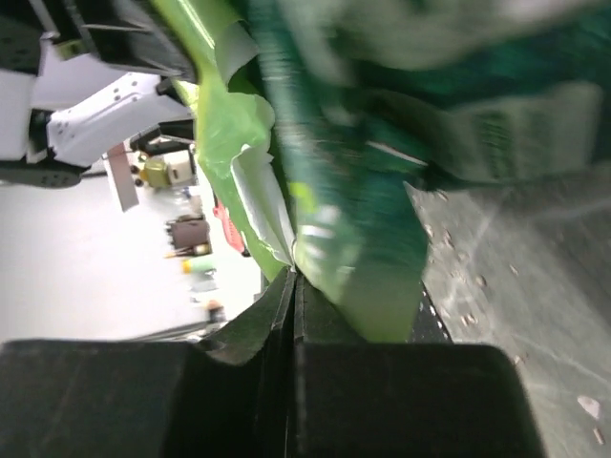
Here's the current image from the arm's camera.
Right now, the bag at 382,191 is 57 mm from the gripper tips.
